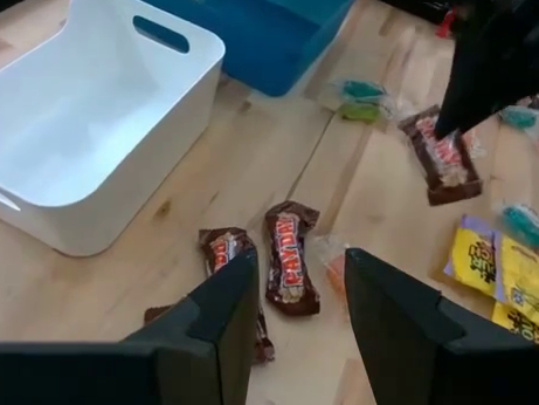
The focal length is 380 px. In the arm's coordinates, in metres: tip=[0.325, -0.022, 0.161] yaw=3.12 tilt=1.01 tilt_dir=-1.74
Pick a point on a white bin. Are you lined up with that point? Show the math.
White bin: pixel (61, 141)
Spot straight below the gripper: (225, 380)
Offset right in the image ≈ -0.151 m
Offset up in the image ≈ 0.175 m
Image right, in the arm's axes = (cos(yaw), sin(yaw)) = (cos(3.12), sin(3.12)) = (-1.000, 0.022)
Image up, in the arm's axes = (-sin(yaw), cos(yaw)) = (-0.022, -1.000)
Move = offset right * image right + offset up * image up = -0.151 * (-1.000, 0.022) + 0.175 * (-0.022, -1.000) = (0.147, -0.178) m
Goal = tip + move = (0.325, -0.022) + (0.147, -0.178) = (0.472, -0.200) m
Distance to move = sqrt(0.147^2 + (-0.178)^2) = 0.231 m
Lined up (within 0.02 m)? 0.231 >= 0.02, so no
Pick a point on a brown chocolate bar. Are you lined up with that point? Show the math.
Brown chocolate bar: pixel (292, 294)
Spot straight below the gripper: (225, 380)
Offset right in the image ≈ 0.040 m
Offset up in the image ≈ 0.054 m
Image right, in the arm's axes = (cos(yaw), sin(yaw)) = (cos(3.12), sin(3.12)) = (-1.000, 0.022)
Image up, in the arm's axes = (-sin(yaw), cos(yaw)) = (-0.022, -1.000)
Move = offset right * image right + offset up * image up = 0.040 * (-1.000, 0.022) + 0.054 * (-0.022, -1.000) = (-0.041, -0.053) m
Goal = tip + move = (0.325, -0.022) + (-0.041, -0.053) = (0.284, -0.075) m
Distance to move = sqrt((-0.041)^2 + (-0.053)^2) = 0.067 m
Lined up (within 0.02 m)? 0.067 >= 0.02, so no
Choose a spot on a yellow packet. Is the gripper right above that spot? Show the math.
Yellow packet: pixel (531, 277)
Spot straight below the gripper: (225, 380)
Offset right in the image ≈ 0.244 m
Offset up in the image ≈ 0.082 m
Image right, in the arm's axes = (cos(yaw), sin(yaw)) = (cos(3.12), sin(3.12)) = (-1.000, 0.022)
Image up, in the arm's axes = (-sin(yaw), cos(yaw)) = (-0.022, -1.000)
Move = offset right * image right + offset up * image up = 0.244 * (-1.000, 0.022) + 0.082 * (-0.022, -1.000) = (-0.246, -0.077) m
Goal = tip + move = (0.325, -0.022) + (-0.246, -0.077) = (0.079, -0.099) m
Distance to move = sqrt((-0.246)^2 + (-0.077)^2) = 0.258 m
Lined up (within 0.02 m)? 0.258 >= 0.02, so no
